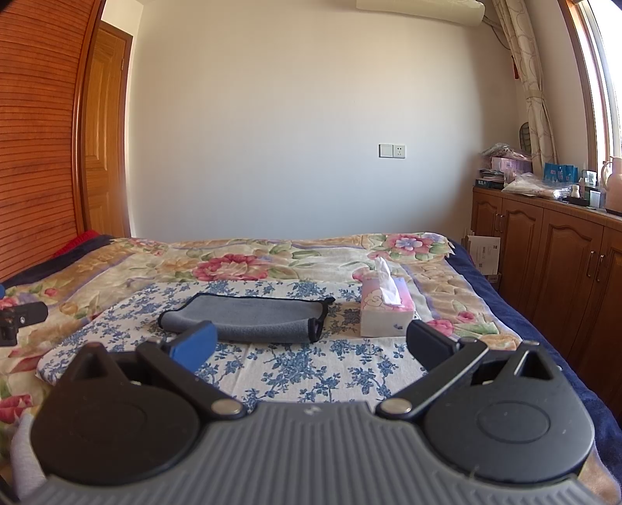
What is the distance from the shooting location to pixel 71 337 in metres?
0.390

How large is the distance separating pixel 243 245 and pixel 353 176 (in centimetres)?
92.8

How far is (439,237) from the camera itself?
3.357 feet

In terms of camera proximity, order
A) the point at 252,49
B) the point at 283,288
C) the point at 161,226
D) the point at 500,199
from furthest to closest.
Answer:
1. the point at 161,226
2. the point at 252,49
3. the point at 500,199
4. the point at 283,288

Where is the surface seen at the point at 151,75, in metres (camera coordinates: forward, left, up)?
(1.551, 1.174, 1.303)

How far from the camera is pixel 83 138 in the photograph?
81.3cm

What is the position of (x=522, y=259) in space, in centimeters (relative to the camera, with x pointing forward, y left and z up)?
(112.6, -101.3, -2.3)

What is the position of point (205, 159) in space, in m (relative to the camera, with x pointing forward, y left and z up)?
(1.722, 0.701, 0.624)

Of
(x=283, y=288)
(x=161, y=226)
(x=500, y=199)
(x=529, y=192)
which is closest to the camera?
(x=283, y=288)

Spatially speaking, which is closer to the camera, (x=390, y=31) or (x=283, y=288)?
(x=283, y=288)

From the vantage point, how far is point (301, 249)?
101.4 cm

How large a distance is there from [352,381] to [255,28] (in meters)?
2.038

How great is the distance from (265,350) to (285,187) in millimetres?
1448

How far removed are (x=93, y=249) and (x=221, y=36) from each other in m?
1.594

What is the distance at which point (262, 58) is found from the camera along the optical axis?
1509 mm

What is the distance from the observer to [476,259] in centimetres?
146.0

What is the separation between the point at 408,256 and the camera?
0.930m

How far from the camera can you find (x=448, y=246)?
3.148 ft

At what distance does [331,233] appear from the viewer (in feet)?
5.933

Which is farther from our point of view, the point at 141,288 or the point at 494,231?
the point at 494,231

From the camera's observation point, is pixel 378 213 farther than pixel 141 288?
Yes

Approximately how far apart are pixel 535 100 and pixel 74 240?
2.339 m

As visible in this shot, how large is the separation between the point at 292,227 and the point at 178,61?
4.815ft
